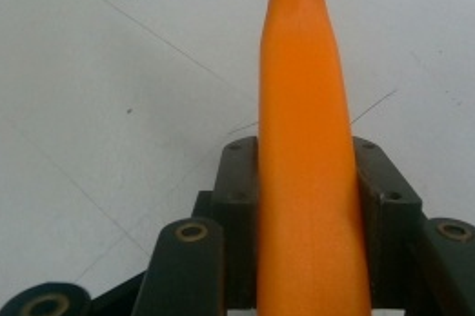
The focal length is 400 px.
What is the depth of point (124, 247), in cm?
17.3
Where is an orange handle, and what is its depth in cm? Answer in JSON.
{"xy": [313, 298], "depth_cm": 7.4}
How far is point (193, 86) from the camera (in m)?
0.218
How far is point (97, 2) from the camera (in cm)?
25.2
